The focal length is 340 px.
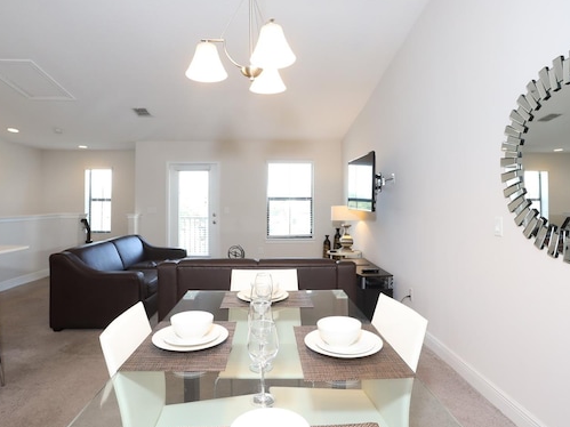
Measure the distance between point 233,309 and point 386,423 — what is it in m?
0.85

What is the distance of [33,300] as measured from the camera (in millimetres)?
4152

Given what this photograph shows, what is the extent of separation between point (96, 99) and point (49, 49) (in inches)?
40.6

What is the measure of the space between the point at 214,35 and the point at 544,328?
11.5 feet

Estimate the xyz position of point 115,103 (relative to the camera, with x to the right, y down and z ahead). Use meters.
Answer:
(-2.33, -1.53, 4.63)

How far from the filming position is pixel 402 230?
3.44 meters

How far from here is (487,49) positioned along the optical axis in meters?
2.12

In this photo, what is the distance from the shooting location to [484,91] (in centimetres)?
215

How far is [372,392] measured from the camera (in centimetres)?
123

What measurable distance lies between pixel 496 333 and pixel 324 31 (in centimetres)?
295

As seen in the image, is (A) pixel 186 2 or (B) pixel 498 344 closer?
(B) pixel 498 344

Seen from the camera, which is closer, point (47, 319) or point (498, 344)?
point (498, 344)

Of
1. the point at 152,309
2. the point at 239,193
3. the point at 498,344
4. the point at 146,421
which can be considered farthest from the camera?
the point at 239,193

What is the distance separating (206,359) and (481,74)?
2.32 metres

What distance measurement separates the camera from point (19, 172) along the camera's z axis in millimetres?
6555

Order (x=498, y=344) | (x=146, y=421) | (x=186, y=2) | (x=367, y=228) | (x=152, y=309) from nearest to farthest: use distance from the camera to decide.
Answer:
(x=146, y=421)
(x=498, y=344)
(x=186, y=2)
(x=152, y=309)
(x=367, y=228)

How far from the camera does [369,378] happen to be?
0.99 meters

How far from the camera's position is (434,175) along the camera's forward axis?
9.14 ft

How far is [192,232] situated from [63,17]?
3.86 meters

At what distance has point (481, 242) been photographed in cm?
222

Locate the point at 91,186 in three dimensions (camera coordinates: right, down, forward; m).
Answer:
(-4.09, -0.58, 7.17)

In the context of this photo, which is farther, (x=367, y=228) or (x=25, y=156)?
(x=25, y=156)

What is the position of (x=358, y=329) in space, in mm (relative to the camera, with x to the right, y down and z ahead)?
(243, 384, 1141)
